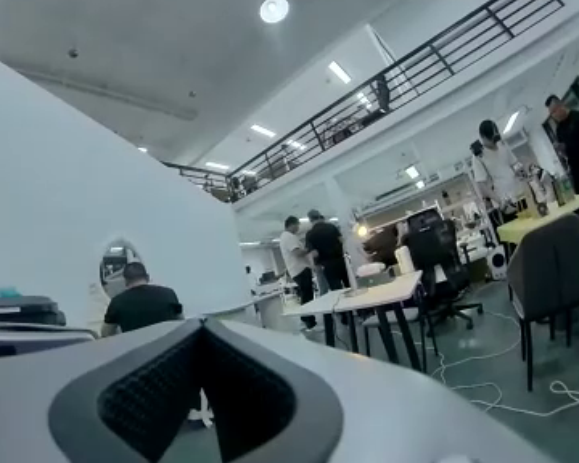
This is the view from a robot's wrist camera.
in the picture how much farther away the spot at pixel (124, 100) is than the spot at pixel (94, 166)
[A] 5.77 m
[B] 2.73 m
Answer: [B] 2.73 m
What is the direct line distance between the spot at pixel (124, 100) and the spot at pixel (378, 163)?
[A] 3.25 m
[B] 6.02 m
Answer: [B] 6.02 m
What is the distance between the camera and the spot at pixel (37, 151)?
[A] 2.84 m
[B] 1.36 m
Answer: [B] 1.36 m
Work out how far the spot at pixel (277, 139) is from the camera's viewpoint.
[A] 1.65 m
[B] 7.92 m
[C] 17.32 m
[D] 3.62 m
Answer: [B] 7.92 m
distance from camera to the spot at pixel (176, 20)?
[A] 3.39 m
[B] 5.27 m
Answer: [A] 3.39 m
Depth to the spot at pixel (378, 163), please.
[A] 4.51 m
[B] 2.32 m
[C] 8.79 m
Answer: [A] 4.51 m
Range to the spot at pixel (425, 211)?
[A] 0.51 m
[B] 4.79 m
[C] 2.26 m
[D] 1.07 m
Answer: [C] 2.26 m
